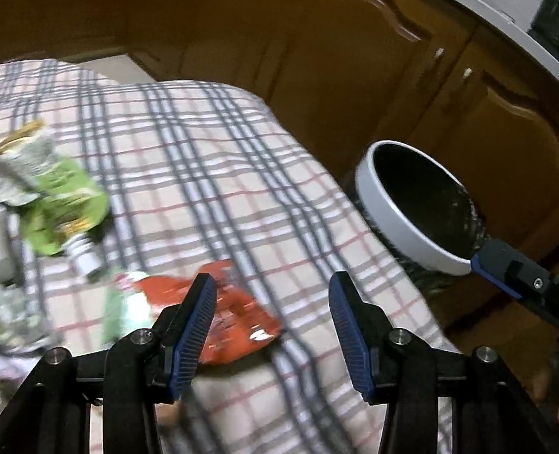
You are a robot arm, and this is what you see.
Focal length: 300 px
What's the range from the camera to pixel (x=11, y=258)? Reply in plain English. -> The range from the camera to pixel (x=11, y=258) is 15.2 centimetres.
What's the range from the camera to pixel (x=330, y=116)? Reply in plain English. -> The range from the camera to pixel (x=330, y=116) is 74.0 centimetres.
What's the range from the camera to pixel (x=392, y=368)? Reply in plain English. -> The range from the camera to pixel (x=392, y=368) is 7.1 centimetres.
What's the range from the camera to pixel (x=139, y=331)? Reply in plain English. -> The range from the camera to pixel (x=139, y=331) is 7.9 centimetres.
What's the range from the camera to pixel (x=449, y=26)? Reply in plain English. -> The range from the camera to pixel (x=449, y=26) is 44.7 centimetres.
